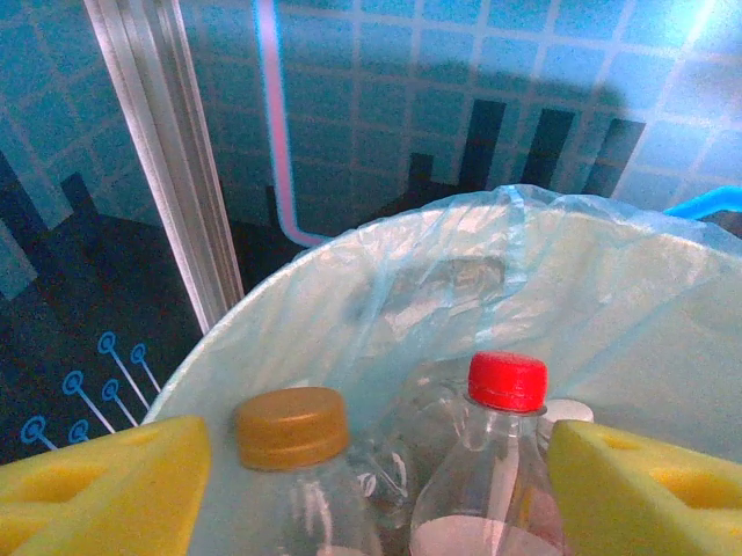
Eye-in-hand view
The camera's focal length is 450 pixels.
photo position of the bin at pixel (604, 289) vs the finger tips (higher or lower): higher
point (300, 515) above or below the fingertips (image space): below
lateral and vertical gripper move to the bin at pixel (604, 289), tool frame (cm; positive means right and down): [+10.5, +2.7]
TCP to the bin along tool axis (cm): 11.7
